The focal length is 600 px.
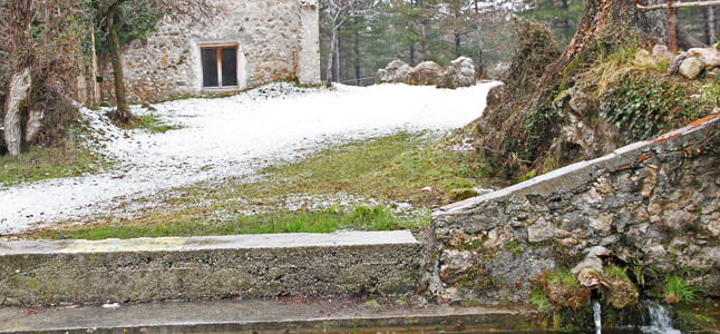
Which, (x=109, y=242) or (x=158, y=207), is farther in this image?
(x=158, y=207)

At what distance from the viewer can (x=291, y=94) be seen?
20908 millimetres

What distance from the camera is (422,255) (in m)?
4.78

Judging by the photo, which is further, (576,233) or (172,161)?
(172,161)

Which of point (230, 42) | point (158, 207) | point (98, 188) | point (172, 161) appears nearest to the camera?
point (158, 207)

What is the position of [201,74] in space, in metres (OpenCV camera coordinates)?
(-5.65, -3.30, 21.25)

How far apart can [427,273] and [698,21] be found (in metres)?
30.3

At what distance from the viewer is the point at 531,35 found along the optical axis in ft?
32.5

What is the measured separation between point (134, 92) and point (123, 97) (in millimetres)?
5129

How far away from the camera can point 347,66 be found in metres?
43.8

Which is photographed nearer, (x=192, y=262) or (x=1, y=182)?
(x=192, y=262)

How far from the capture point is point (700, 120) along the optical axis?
474 centimetres

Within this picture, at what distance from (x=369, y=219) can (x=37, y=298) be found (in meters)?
3.15

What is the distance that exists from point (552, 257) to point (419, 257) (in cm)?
102

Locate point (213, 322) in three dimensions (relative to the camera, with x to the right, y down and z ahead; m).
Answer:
(-1.07, 1.14, 4.34)

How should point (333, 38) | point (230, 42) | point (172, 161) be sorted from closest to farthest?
point (172, 161), point (230, 42), point (333, 38)

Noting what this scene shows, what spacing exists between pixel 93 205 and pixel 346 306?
558 cm

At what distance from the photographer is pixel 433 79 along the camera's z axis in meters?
22.5

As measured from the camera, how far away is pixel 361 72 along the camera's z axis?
44363 mm

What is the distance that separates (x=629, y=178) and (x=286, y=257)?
8.91 ft

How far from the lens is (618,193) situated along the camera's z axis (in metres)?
4.66

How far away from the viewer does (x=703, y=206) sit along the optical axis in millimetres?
4618

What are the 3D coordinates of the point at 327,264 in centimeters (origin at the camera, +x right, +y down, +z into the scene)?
(-26, 78, 475)
